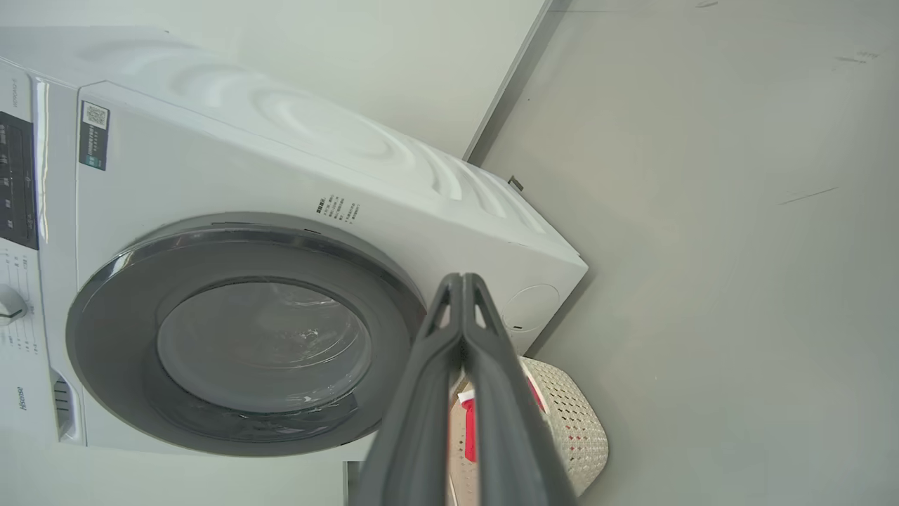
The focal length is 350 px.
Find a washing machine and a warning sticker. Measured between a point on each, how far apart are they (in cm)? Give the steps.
Washing machine: pixel (239, 230), depth ≈ 36.6 cm
Warning sticker: pixel (341, 209), depth ≈ 42.1 cm
Offset in the image plane ≈ 9.9 cm
Depth offset = 42.1 − 36.6 = 5.5 cm
Total distance = √(offset in the image plane² + depth offset²) = √(9.9² + 5.5²) = 11.3 cm
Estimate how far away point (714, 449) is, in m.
0.383
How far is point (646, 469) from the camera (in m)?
0.441
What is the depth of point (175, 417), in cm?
52.4
